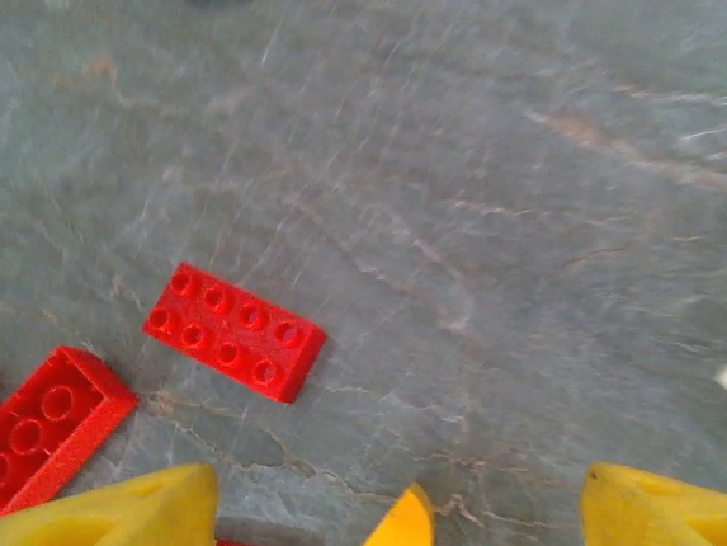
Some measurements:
<question>To look directly at the flat red brick at [235, 330], should a person facing the camera head-on turn left or right?</question>
<answer>right</answer>
<question>Suppose the image is mirrored so that its top and bottom trade places. Is the flat red brick at [235, 330] then on the left or right side?</question>
<answer>left</answer>
